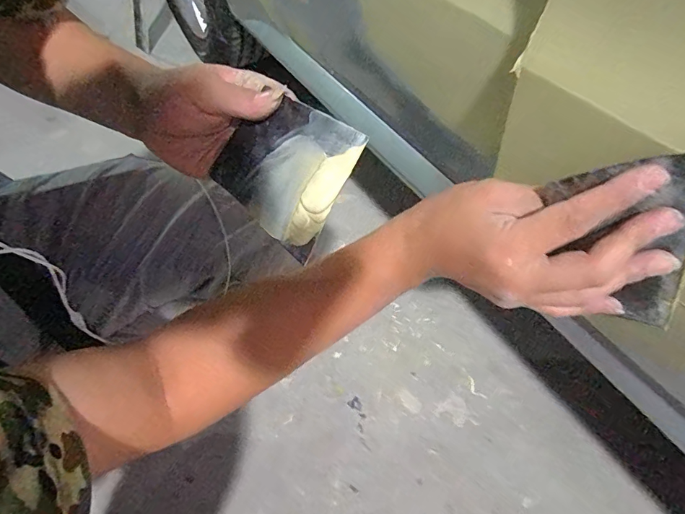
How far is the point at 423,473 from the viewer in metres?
0.572

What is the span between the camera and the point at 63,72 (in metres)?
0.334

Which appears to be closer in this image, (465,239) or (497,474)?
(465,239)

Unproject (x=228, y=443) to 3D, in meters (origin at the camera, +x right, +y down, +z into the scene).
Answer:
(-0.162, 0.266, 0.599)

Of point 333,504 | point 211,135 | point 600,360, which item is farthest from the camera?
point 333,504

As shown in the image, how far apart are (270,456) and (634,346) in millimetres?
474

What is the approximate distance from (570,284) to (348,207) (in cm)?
66.5

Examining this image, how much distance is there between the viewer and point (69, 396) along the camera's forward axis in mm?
245

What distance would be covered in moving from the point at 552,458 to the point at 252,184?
56.4 centimetres

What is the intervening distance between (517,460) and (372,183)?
21.19 inches

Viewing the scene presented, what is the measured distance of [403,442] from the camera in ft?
1.955

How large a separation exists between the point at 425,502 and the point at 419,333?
0.790 ft

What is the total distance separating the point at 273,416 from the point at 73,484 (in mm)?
426

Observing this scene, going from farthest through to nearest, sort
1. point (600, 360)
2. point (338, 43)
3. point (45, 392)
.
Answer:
point (338, 43) > point (600, 360) > point (45, 392)

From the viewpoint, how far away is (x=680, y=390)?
318 millimetres

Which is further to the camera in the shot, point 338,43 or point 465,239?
point 338,43

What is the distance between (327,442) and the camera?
23.73 inches

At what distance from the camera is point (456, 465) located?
57.6cm

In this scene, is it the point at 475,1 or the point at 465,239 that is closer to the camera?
the point at 465,239

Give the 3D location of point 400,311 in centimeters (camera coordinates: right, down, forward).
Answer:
(9.9, 9.3, 71.5)

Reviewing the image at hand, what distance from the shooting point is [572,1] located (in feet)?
1.306

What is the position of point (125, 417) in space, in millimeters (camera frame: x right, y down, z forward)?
(-138, 103, 268)

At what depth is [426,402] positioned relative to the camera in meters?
0.624
